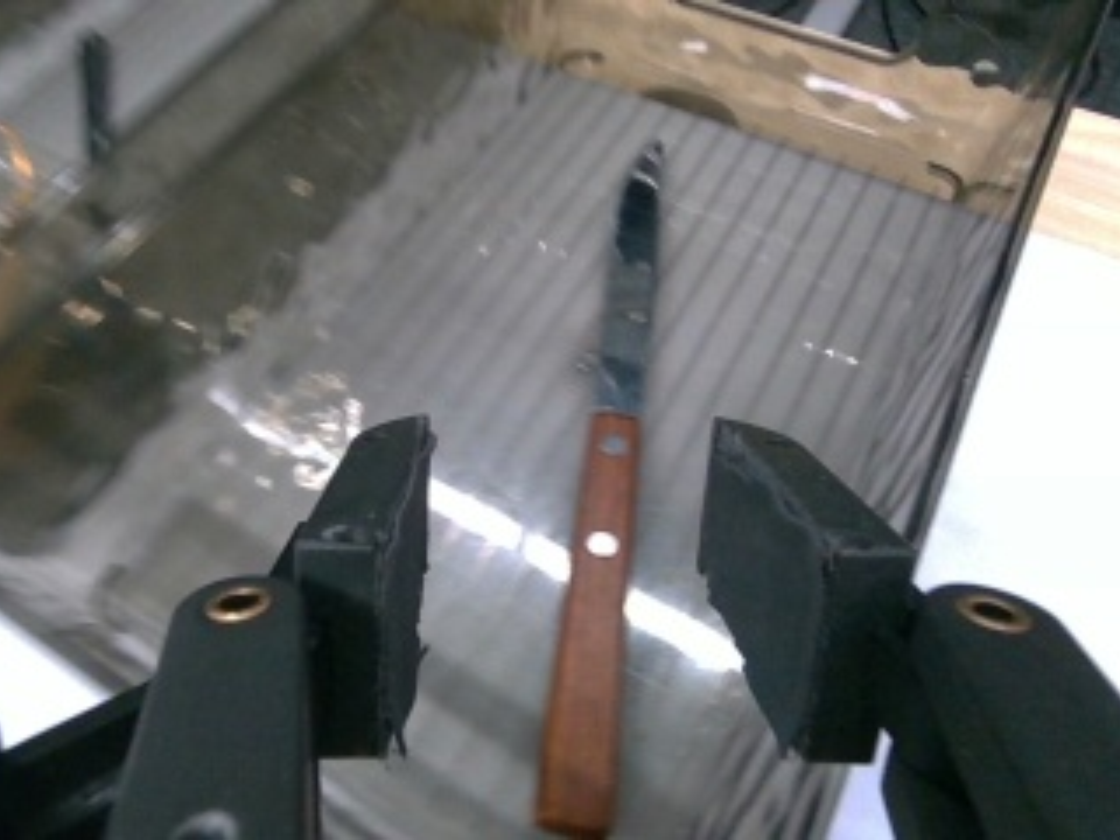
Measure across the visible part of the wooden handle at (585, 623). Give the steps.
Actual span ≈ 1.4 cm
Endpoints: (564, 621), (623, 627)
Span in pixels = sqrt((623 - 564)^2 + (627 - 621)^2) = 59 px
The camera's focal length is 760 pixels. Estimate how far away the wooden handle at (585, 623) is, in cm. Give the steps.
Distance = focal length * actual span / span in pixels = 760 * 1.4 / 59 = 18.0 cm
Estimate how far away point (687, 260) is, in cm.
23.6
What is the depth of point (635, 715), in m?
0.174
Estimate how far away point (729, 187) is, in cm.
25.1
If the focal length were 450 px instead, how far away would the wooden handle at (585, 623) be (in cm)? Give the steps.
Distance = focal length * actual span / span in pixels = 450 * 1.4 / 59 = 10.7 cm
